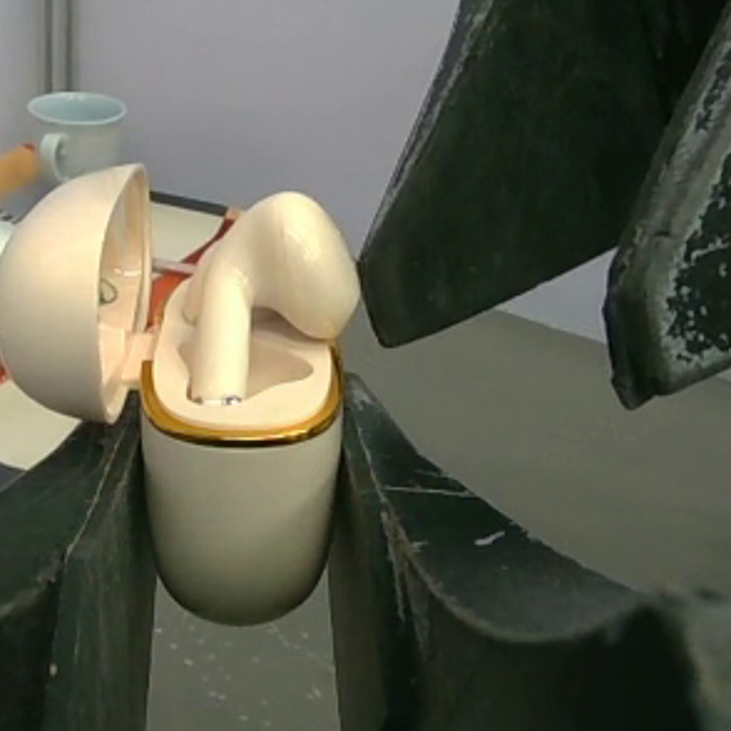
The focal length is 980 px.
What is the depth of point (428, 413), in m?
0.652
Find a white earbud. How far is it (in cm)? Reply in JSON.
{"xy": [282, 259], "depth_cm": 11.2}
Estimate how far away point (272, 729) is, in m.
0.424
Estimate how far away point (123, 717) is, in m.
0.103
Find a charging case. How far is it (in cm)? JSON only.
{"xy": [242, 471], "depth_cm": 9.7}
